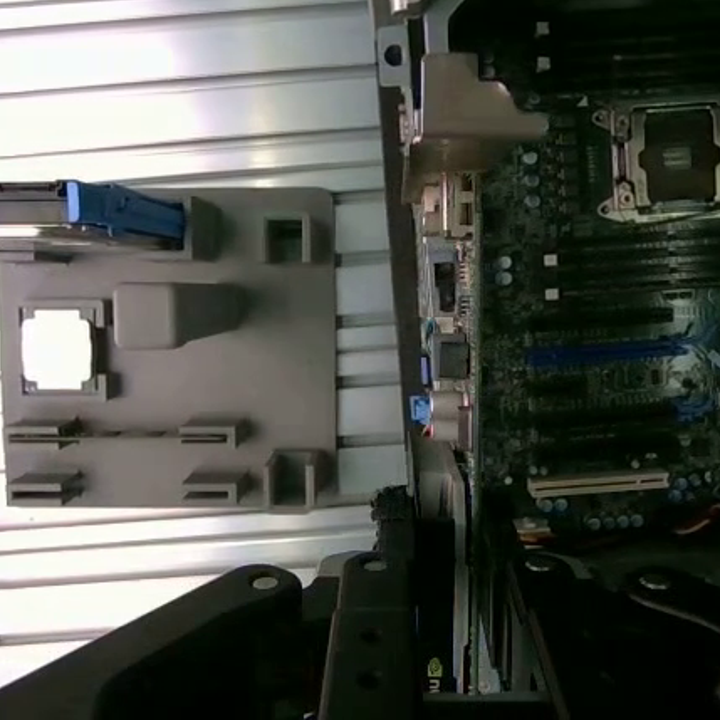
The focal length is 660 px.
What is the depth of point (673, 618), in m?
0.09
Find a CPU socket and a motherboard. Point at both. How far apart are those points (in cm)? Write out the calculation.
CPU socket: pixel (680, 150), depth ≈ 40.3 cm
Motherboard: pixel (690, 257), depth ≈ 40.8 cm
Offset across the image ≈ 6.6 cm
Depth offset = 40.8 - 40.3 = 0.5 cm
Straight-line distance = √(offset across the image² + depth offset²) = √(6.6² + 0.5²) = 6.6 cm
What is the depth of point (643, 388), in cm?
41.6
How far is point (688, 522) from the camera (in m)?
0.39
